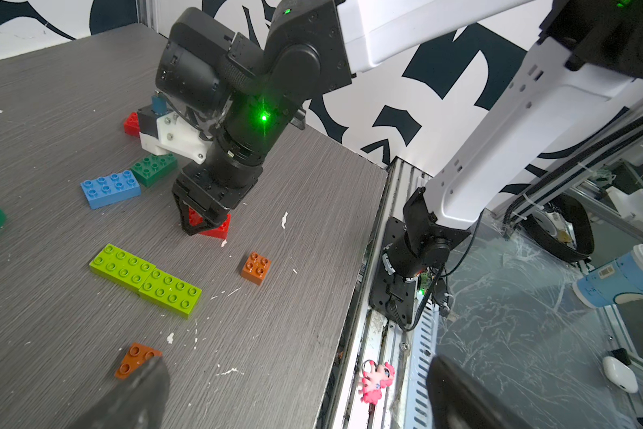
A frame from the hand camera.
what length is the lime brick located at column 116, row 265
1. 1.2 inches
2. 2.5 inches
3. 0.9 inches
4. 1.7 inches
2
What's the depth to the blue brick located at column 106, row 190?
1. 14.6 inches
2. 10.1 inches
1
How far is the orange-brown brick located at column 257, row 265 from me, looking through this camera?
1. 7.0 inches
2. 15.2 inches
2
